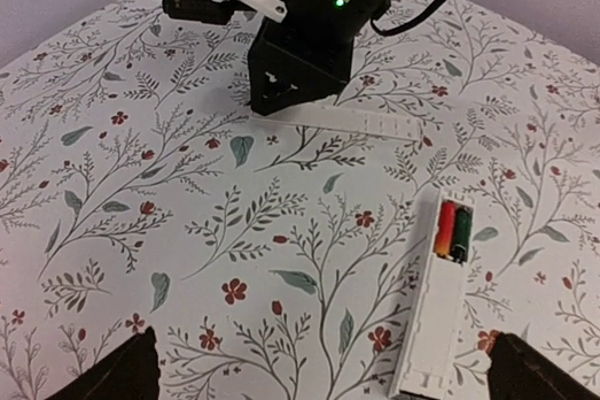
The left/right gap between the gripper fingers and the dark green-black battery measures 93 mm right.
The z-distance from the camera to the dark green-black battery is 253 mm.
